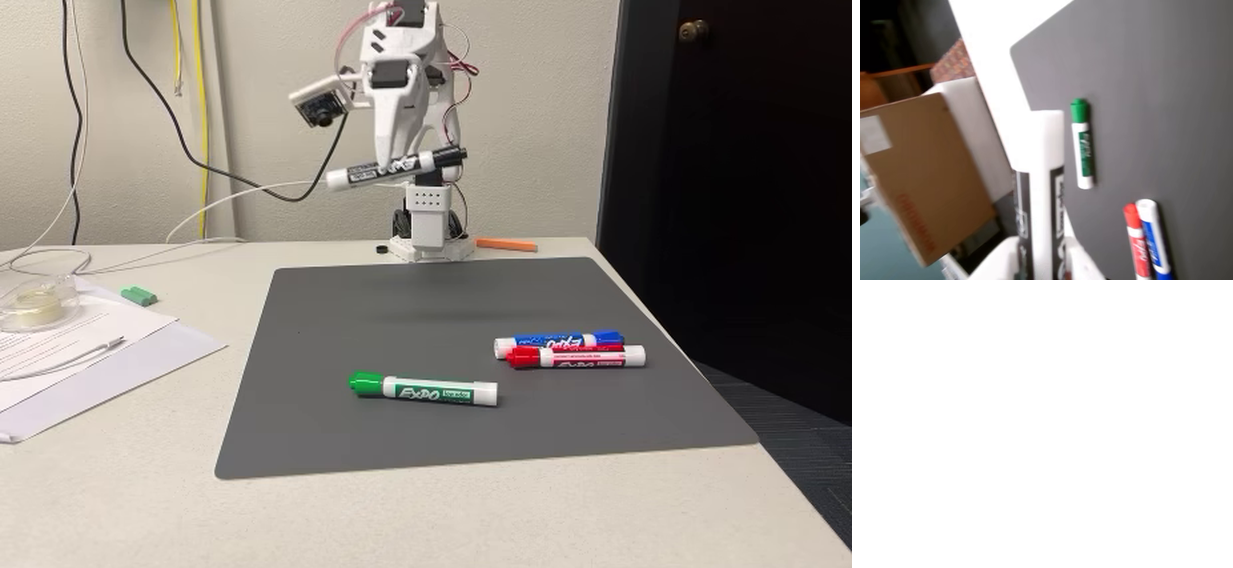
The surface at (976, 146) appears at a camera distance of 0.65 meters.
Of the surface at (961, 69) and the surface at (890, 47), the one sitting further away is the surface at (890, 47).
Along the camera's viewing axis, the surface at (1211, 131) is 0.17 meters out.
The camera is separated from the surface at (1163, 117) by 0.19 meters.
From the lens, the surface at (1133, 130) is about 0.22 meters away.
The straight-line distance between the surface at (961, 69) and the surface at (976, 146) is 0.32 meters.
